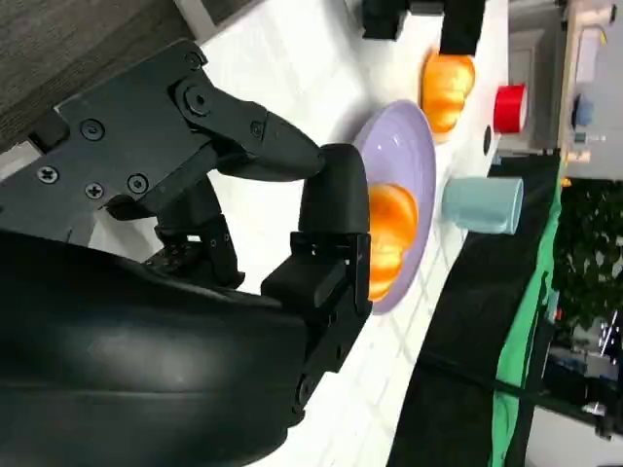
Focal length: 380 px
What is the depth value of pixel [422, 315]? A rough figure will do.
56 cm
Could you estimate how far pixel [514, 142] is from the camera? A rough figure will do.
193 cm
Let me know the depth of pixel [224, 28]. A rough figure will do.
20 cm
